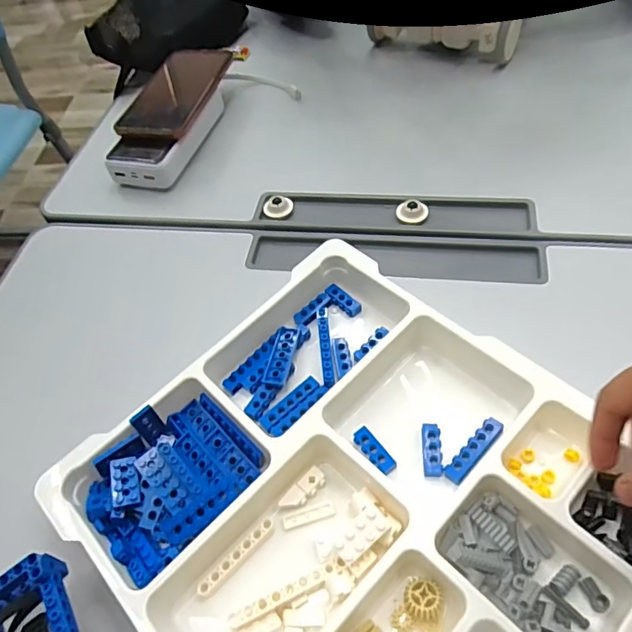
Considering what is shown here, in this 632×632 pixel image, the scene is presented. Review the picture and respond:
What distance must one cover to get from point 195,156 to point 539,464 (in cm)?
41.4

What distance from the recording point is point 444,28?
0.577 m

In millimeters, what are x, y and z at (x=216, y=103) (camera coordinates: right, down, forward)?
(-108, -230, 564)

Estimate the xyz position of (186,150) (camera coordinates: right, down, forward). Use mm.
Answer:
(-127, -163, 511)

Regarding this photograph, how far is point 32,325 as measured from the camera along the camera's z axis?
0.483 metres

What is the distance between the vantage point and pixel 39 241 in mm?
478

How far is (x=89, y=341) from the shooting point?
551 millimetres

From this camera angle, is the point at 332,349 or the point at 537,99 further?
the point at 537,99

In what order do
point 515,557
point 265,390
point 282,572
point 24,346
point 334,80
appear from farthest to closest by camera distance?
point 334,80, point 24,346, point 265,390, point 282,572, point 515,557

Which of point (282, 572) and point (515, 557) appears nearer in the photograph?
point (515, 557)

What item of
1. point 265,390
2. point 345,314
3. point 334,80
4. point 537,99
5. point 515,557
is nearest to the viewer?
point 515,557

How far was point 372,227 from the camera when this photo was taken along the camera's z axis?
0.464 metres

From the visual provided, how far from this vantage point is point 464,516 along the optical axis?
0.291 m

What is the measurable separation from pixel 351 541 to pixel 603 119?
46.9 cm

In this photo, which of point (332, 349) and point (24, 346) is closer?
point (332, 349)

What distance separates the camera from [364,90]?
592 mm

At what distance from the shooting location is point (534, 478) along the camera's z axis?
0.306m

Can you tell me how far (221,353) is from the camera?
36.6cm

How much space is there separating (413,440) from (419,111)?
38.5 cm

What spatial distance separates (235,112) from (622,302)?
0.420m

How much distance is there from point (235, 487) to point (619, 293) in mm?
303

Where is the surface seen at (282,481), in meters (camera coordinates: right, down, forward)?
(-0.021, 0.104, 0.329)
